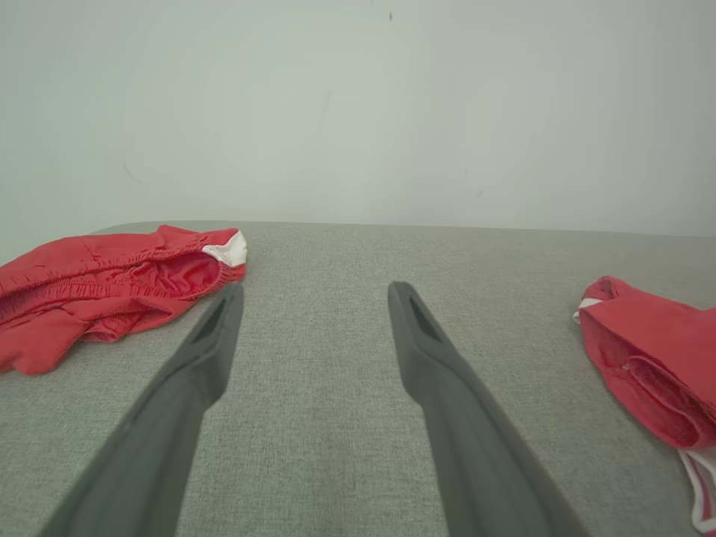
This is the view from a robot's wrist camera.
For this image, determine the depth of the surface at [20, 391].
[A] 96.4 centimetres
[B] 20.0 centimetres
[C] 211.7 centimetres
[D] 43.9 centimetres
[B] 20.0 centimetres

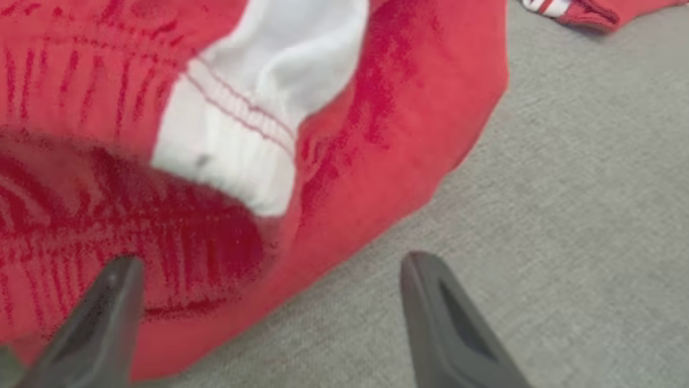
For this image, determine the depth of the surface at [357, 263].
[A] 16.6 centimetres
[B] 10.0 centimetres
[A] 16.6 centimetres

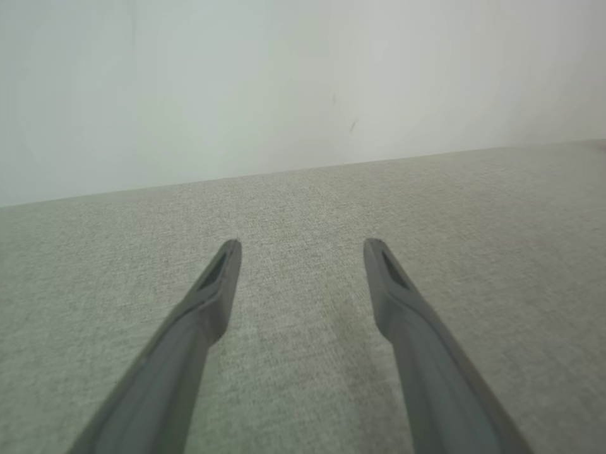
For this image, determine the depth of the surface at [378, 356].
[A] 10.6 centimetres
[B] 5.5 centimetres
[A] 10.6 centimetres

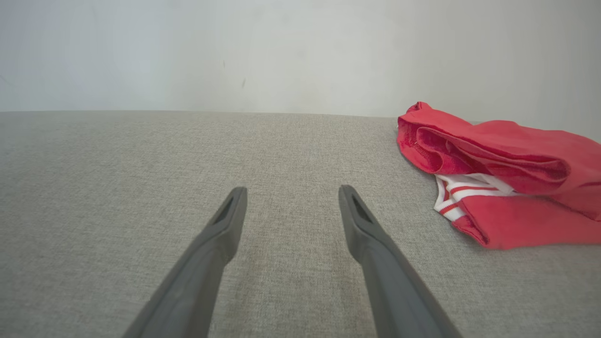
For this image, determine the depth of the surface at [119, 259].
[A] 5.6 centimetres
[B] 13.2 centimetres
[C] 3.6 centimetres
[D] 8.6 centimetres
[B] 13.2 centimetres

